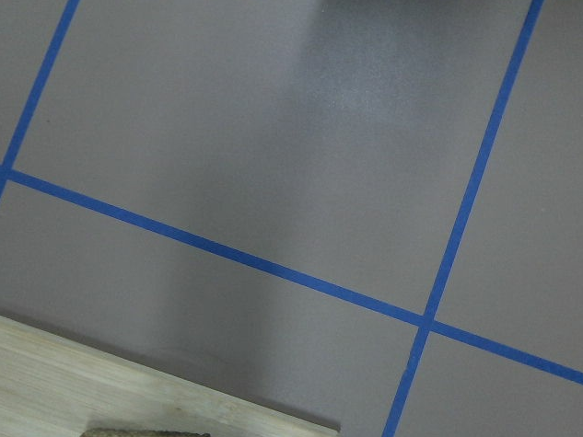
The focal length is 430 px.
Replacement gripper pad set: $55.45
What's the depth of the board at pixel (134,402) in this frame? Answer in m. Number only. 0.359
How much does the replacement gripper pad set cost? The replacement gripper pad set costs $55.45.
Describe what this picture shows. A grey surface marked with a grid of blue lines, with part of a pale wooden board and the edge of a brown, rough-looking item at the bottom left.
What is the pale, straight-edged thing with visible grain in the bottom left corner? A wooden board
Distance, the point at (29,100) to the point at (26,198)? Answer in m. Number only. 0.089
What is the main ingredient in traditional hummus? Chickpeas
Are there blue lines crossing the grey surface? Yes, blue lines cross the grey surface.
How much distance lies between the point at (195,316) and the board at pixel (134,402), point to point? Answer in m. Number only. 0.085
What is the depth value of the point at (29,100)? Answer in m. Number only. 0.388
